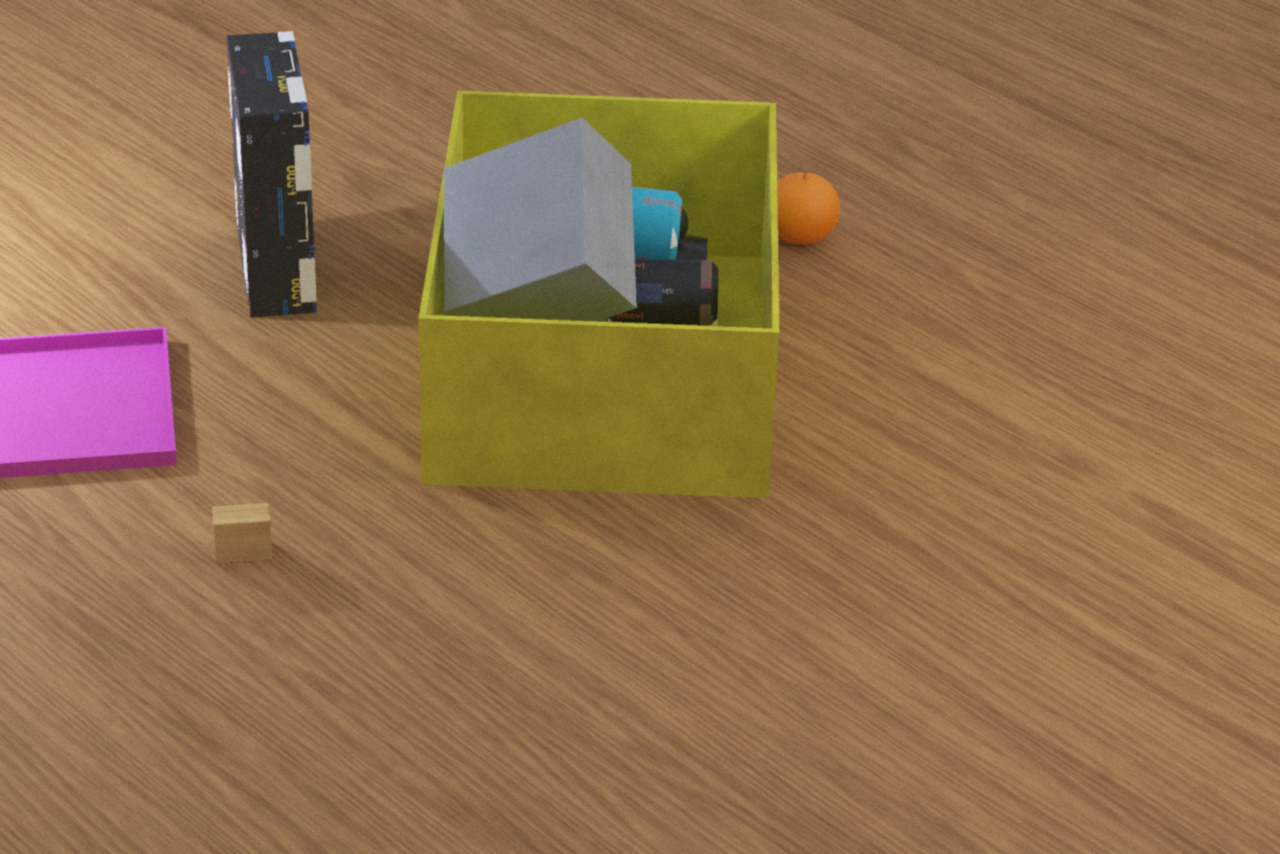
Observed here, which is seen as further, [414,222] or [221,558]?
[414,222]

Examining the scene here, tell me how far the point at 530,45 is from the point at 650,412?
2.771ft

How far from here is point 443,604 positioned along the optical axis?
244.6 cm

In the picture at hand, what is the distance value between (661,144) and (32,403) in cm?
63.7

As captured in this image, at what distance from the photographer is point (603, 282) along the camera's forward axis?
8.282 feet

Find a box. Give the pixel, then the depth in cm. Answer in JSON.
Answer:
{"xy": [272, 173], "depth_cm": 271.2}

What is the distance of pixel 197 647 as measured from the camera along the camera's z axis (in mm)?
2391

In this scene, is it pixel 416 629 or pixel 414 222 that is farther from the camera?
pixel 414 222

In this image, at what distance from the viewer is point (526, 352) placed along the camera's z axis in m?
2.50

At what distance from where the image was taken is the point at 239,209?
2835 mm

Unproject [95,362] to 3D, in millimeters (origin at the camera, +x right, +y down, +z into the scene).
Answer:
(-495, -59, 2720)

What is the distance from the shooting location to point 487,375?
8.258 feet

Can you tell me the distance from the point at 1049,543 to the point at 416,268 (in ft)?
2.31

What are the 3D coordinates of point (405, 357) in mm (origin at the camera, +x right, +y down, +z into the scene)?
(-215, -64, 2747)

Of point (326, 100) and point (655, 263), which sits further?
point (326, 100)

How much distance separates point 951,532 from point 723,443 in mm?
208

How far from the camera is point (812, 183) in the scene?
2899 mm

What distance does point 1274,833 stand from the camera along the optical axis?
7.362 ft
